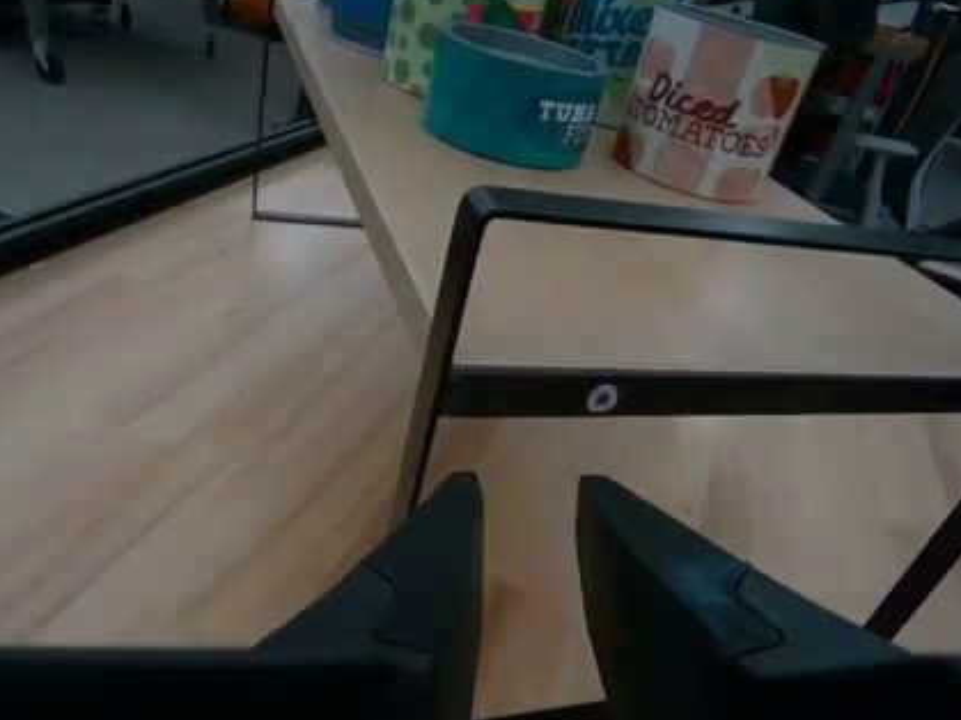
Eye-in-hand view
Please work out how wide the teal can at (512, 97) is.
5.6 cm
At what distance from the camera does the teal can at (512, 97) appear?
24.3 cm
